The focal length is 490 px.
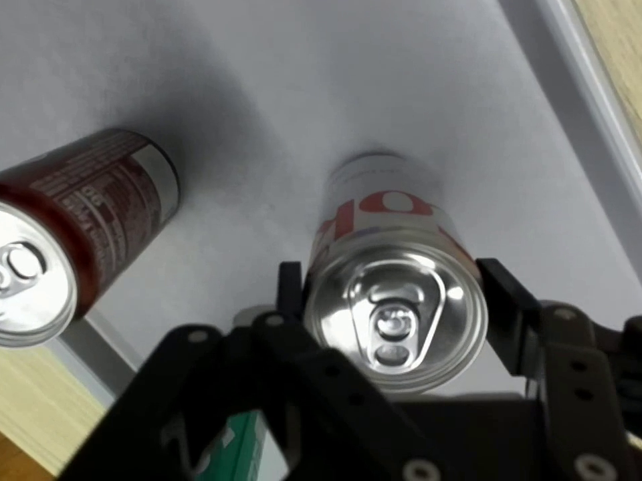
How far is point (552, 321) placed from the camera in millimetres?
121

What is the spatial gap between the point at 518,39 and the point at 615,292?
13.6 centimetres

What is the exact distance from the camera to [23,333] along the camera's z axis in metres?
0.158

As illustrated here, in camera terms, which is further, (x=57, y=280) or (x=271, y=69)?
(x=271, y=69)

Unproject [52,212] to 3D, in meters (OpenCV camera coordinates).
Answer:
(-0.084, -0.009, 0.148)

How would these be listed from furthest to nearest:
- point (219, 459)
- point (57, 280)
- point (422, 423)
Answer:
1. point (219, 459)
2. point (57, 280)
3. point (422, 423)

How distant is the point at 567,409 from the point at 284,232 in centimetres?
18.1

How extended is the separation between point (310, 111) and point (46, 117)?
13.1 centimetres

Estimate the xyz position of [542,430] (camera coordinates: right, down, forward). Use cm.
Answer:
(3.8, 3.3, 8.6)

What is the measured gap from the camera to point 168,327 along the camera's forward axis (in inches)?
11.03

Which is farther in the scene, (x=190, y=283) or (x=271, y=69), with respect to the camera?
(x=190, y=283)

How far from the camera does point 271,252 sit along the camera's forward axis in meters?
0.256

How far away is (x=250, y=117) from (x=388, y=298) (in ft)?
0.408

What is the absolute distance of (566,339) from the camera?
0.372ft

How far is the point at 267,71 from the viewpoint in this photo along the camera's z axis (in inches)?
8.68

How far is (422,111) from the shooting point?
8.78 inches

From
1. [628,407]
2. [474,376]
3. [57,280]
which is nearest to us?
[628,407]

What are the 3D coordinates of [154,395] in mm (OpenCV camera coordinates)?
(-32, 30, 94)

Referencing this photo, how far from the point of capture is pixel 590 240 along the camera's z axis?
0.242m

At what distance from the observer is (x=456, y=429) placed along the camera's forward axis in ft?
0.289

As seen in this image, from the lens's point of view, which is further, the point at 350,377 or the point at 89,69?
the point at 89,69

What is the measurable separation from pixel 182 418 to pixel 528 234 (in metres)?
0.198
